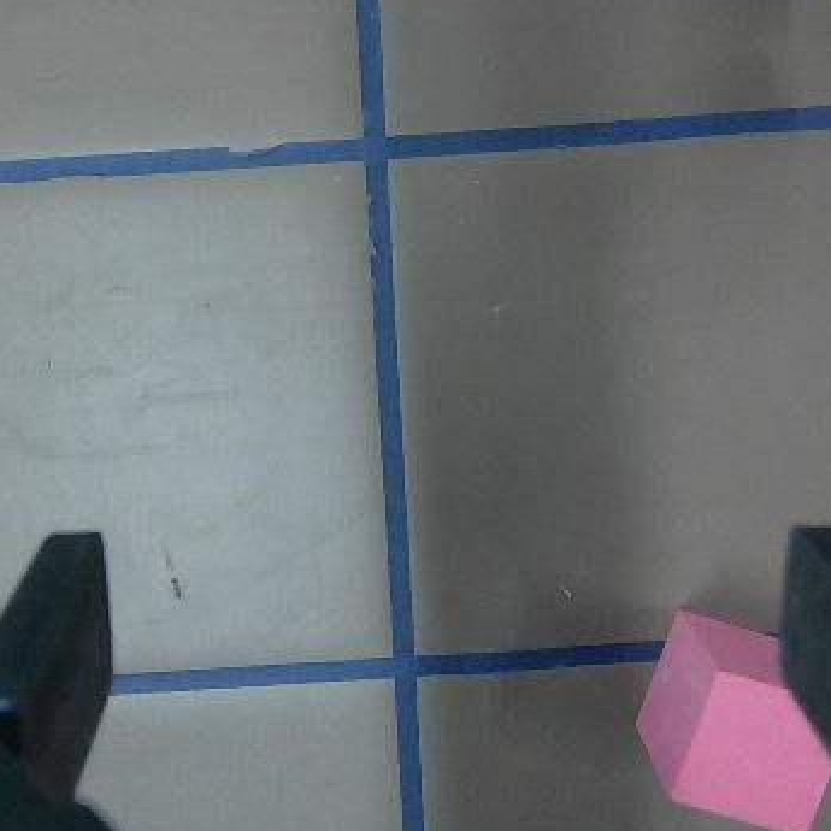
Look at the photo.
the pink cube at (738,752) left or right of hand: right
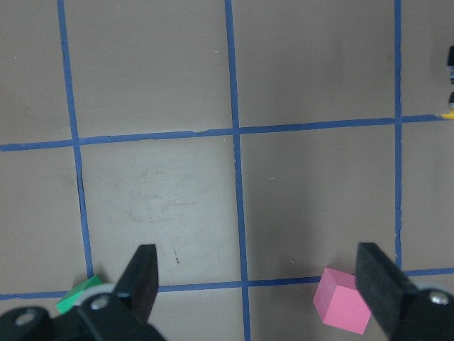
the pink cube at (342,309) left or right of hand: right
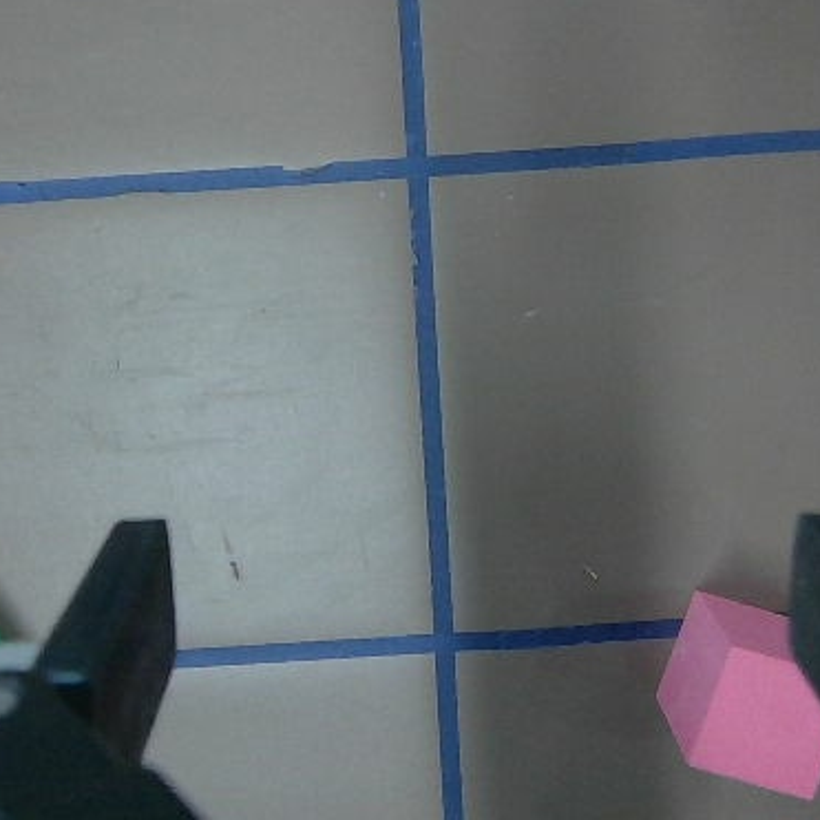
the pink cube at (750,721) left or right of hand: right
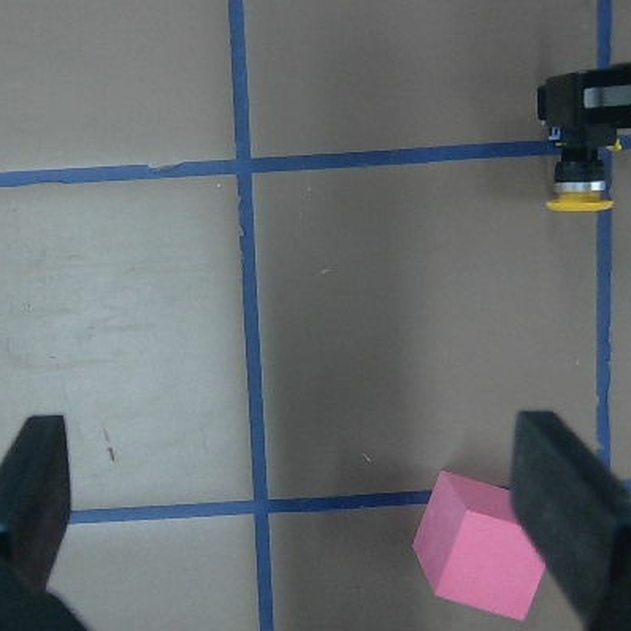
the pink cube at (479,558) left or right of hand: right
